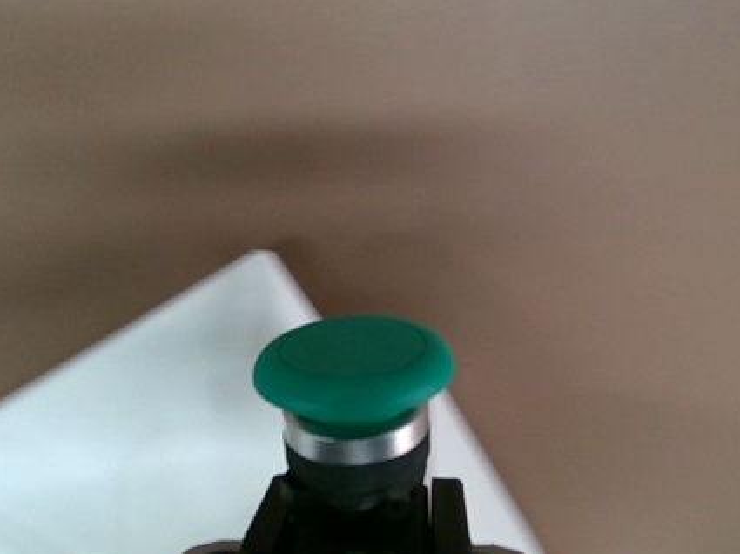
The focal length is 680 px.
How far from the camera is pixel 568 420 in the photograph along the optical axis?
43.9 centimetres

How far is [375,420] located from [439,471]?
1.128 ft

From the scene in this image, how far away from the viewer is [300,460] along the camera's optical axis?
5.24 inches

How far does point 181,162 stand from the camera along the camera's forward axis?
0.400 meters

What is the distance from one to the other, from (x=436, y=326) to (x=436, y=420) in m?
0.066

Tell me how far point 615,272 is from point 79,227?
0.327 metres

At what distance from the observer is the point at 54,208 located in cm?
41.6

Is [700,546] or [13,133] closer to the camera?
[13,133]

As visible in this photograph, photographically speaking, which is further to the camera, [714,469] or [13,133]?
[714,469]

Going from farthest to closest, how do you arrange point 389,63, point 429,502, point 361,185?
point 361,185 → point 389,63 → point 429,502

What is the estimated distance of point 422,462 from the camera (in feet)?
0.456

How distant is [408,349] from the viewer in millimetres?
140

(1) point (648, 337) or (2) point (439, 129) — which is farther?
(1) point (648, 337)

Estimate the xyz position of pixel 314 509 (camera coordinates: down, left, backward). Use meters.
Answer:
(0.047, 0.011, -0.137)

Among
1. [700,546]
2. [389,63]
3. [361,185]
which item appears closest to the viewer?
[389,63]

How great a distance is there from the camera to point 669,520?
459 millimetres

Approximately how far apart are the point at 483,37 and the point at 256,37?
0.124m

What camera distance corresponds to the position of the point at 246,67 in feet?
1.241

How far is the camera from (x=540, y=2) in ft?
1.158

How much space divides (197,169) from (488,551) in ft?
1.064

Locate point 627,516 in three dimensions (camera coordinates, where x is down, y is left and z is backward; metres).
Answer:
(0.168, -0.181, -0.461)

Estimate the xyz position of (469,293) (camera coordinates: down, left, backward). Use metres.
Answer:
(0.010, -0.062, -0.413)

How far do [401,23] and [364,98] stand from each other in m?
0.045
